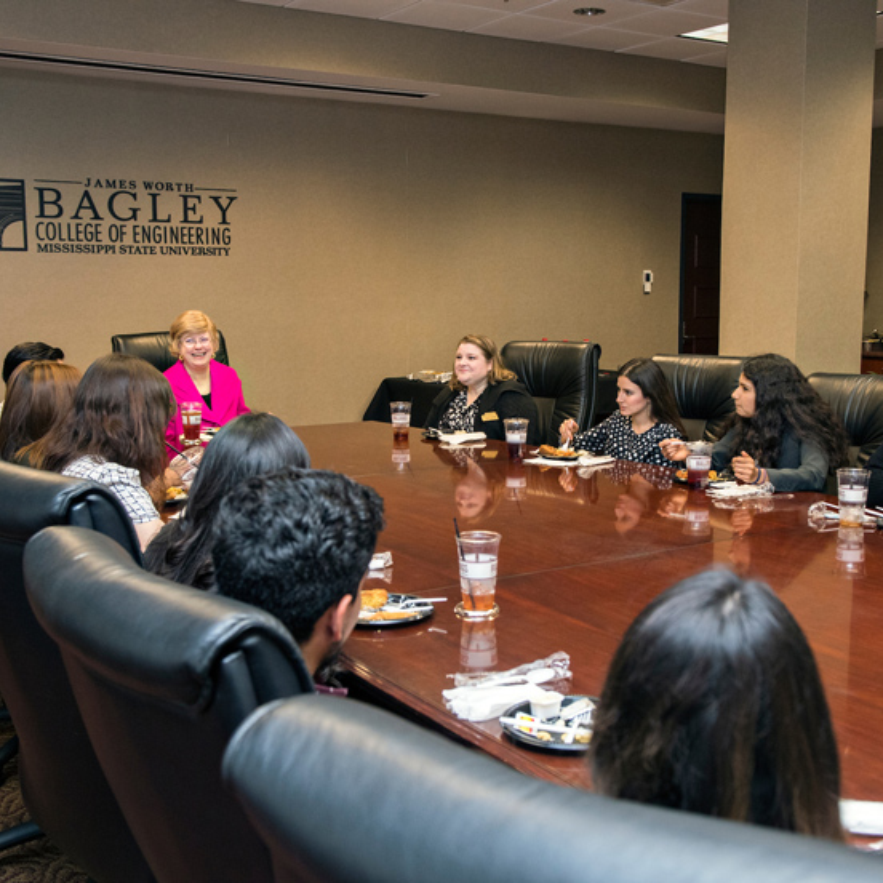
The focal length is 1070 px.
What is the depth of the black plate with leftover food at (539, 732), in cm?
145.3
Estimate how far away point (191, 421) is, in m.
4.031
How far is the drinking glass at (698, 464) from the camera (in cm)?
323.0
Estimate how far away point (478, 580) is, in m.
1.981
